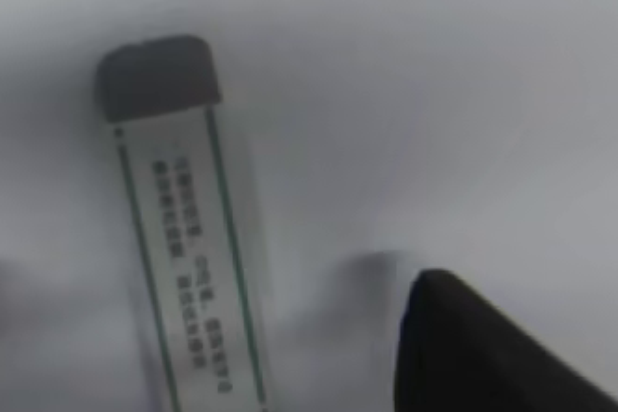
1. Q: in the gripper's own frame, how should the end effector translate to align with the eraser near column 192, row 321, in centimetres? Digits only. Count left and up as positive.
(-0.1, 0.5)
